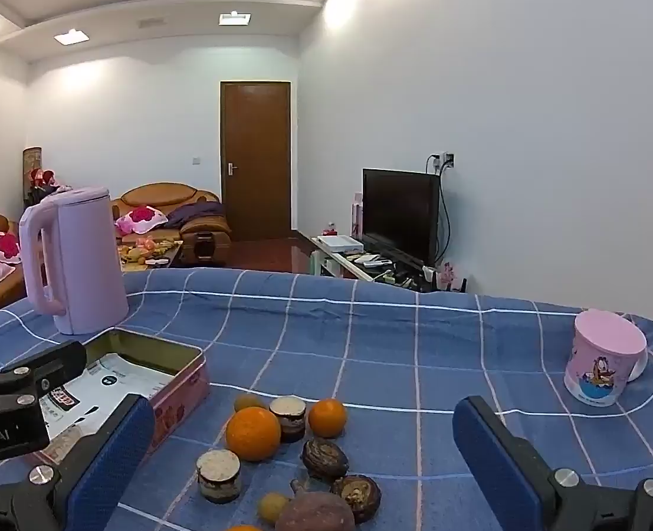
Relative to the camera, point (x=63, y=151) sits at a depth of 3.42 m.
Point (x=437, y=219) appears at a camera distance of 1.64 m.
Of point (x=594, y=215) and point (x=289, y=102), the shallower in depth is point (x=594, y=215).
